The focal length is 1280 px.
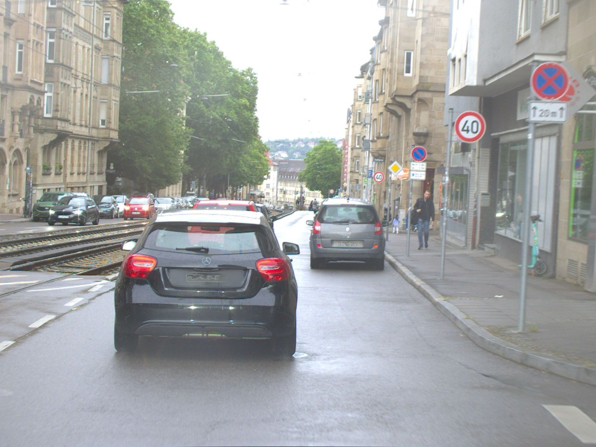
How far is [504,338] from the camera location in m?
14.1

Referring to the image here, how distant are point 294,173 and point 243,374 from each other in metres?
1.99

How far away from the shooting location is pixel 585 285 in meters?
23.4

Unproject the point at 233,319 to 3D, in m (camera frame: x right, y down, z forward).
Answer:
(-0.58, 0.87, 11.61)

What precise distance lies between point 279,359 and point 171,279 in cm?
130

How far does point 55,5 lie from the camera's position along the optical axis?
251ft

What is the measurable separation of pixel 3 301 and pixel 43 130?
61.5 metres

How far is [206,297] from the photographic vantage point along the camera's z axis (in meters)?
11.6

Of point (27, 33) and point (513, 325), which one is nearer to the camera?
point (513, 325)

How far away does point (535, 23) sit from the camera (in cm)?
3153

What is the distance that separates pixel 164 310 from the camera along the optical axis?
11593 mm

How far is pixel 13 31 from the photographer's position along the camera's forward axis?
70525 millimetres

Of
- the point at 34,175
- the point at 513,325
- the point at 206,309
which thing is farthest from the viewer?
the point at 34,175

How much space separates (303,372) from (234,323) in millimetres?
764

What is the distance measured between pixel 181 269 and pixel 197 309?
0.40 metres

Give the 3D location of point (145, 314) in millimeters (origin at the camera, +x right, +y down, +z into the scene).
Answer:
(-1389, 824, 11618)

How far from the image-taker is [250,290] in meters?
11.6

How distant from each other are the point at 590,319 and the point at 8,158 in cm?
5544

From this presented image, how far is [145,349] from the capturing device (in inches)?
479

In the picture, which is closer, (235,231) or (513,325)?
(235,231)

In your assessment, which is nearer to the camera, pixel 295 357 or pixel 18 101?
pixel 295 357

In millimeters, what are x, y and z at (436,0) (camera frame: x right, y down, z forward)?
(7044, -11278, 65220)

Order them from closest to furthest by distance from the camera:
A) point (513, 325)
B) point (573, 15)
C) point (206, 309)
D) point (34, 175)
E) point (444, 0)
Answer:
point (206, 309), point (513, 325), point (573, 15), point (444, 0), point (34, 175)
